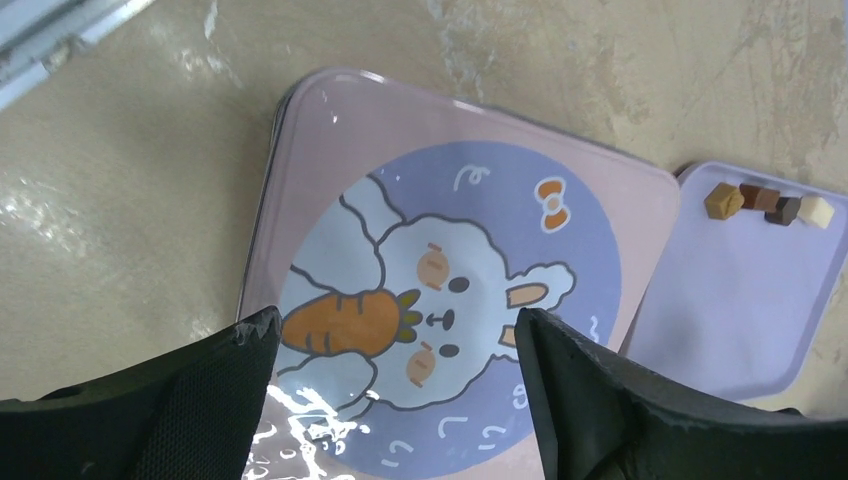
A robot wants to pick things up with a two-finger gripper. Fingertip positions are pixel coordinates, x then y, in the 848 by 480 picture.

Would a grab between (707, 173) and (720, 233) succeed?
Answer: Yes

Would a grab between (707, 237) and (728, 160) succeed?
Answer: No

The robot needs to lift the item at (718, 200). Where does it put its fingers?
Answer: [[711, 177], [719, 226]]

